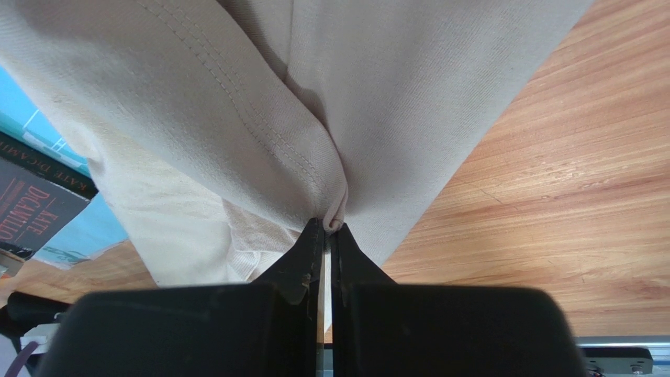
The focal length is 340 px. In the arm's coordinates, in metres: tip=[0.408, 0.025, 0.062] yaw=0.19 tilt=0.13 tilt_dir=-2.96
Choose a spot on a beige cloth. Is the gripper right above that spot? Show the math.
Beige cloth: at (245, 110)
Going straight down, the gripper lands at: (331, 210)
Offset right in the image ~ -0.037 m
Offset up in the image ~ 0.043 m
Image right, in the arm's axes = (cos(yaw), sin(yaw)) = (cos(0.19), sin(0.19)) = (0.982, 0.189)
Image up, in the arm's axes = (-sin(yaw), cos(yaw)) = (-0.189, 0.982)
Move = offset right * image right + offset up * image up = -0.037 * (0.982, 0.189) + 0.043 * (-0.189, 0.982) = (-0.044, 0.035) m
New position = tip + move = (0.408, 0.025) + (-0.044, 0.035) = (0.364, 0.060) m
Length of the move = sqrt((-0.044)**2 + 0.035**2) = 0.056 m
Lined up (within 0.02 m)? 0.056 >= 0.02, so no
